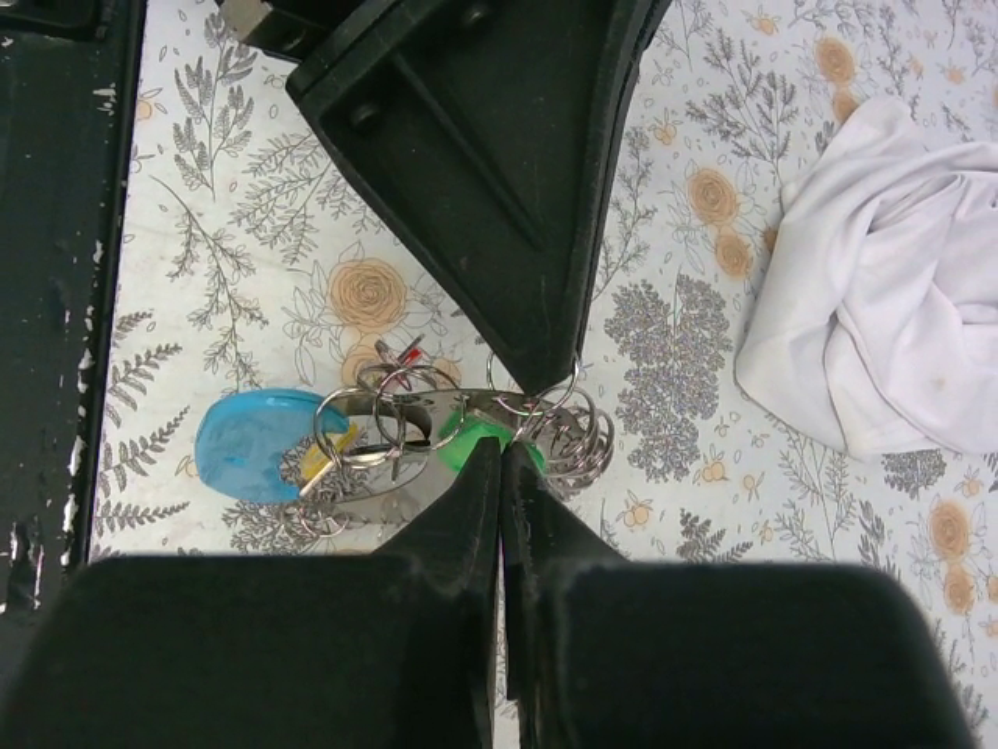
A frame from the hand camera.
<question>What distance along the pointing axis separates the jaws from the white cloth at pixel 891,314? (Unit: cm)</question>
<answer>About 20.7 cm</answer>
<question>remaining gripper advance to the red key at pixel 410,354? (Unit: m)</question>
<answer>About 0.126 m</answer>
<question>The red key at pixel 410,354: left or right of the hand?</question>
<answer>Left</answer>
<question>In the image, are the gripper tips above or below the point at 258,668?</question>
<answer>Above</answer>
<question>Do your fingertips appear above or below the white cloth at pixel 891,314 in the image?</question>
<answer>Below</answer>
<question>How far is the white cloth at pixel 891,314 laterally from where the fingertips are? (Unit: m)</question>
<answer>0.253 m to the right</answer>
